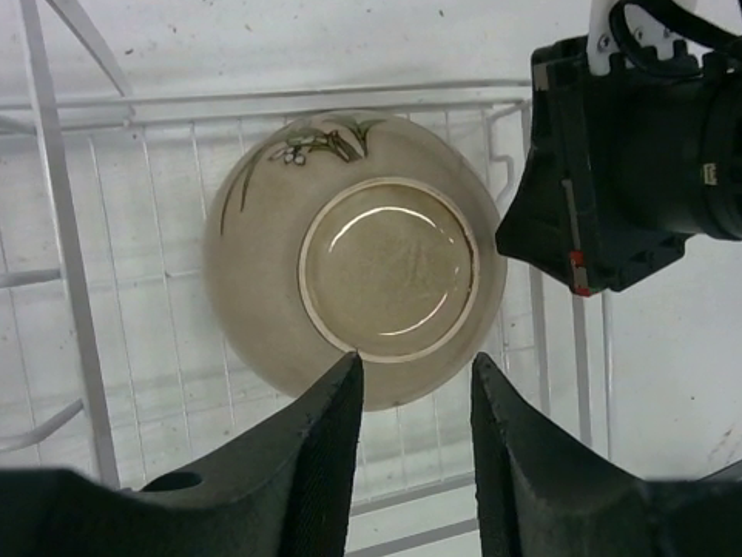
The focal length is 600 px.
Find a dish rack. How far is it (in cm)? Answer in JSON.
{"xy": [76, 304], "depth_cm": 16.4}
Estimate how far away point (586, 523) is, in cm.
4.3
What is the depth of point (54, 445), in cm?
37.2
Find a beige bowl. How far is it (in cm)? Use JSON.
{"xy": [350, 227], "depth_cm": 29.1}
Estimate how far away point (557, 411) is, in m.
0.494
